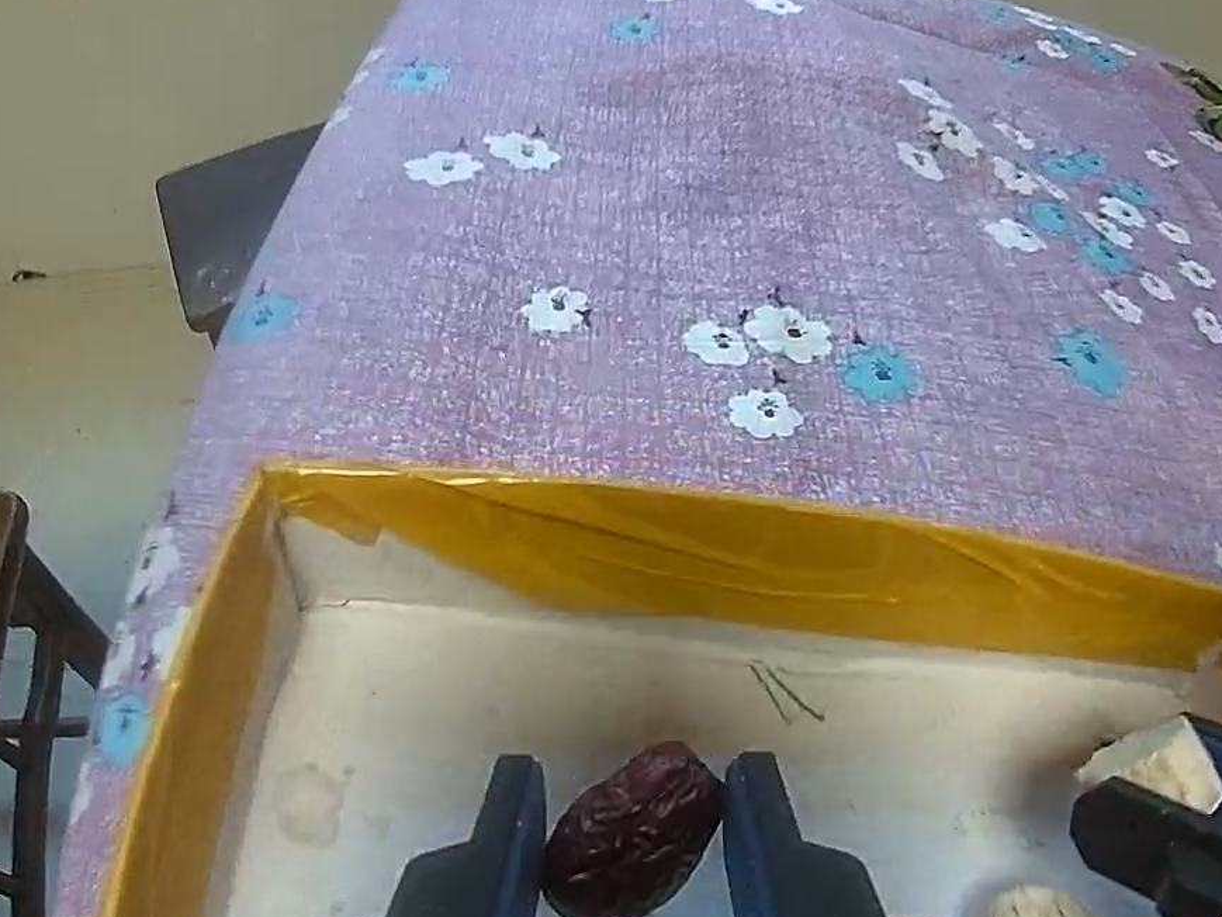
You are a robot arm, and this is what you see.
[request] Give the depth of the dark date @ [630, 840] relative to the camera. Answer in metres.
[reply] It's about 0.116 metres away.
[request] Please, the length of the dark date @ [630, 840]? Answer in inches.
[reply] That's around 1.2 inches.
